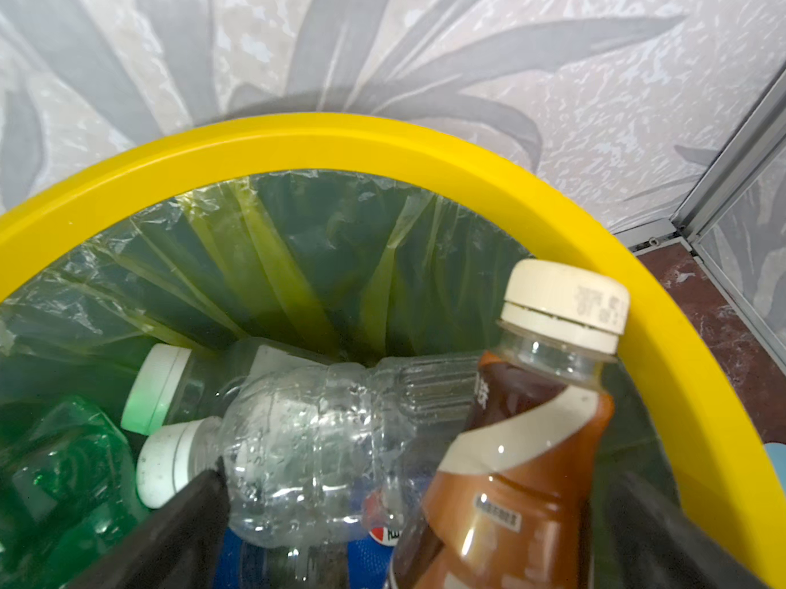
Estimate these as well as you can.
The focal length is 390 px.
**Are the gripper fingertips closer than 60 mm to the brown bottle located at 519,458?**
yes

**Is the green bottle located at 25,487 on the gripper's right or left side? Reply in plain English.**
Compared with the jaws, the green bottle located at 25,487 is off to the left.

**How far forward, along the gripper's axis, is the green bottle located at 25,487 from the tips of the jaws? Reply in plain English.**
In the pointing direction, the distance still to close between the jaws and the green bottle located at 25,487 is 2.6 cm.

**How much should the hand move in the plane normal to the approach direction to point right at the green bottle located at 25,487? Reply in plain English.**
The sideways and vertical offset from the gripper's axis to the green bottle located at 25,487 is 13.0 cm to the left and 3.4 cm down.

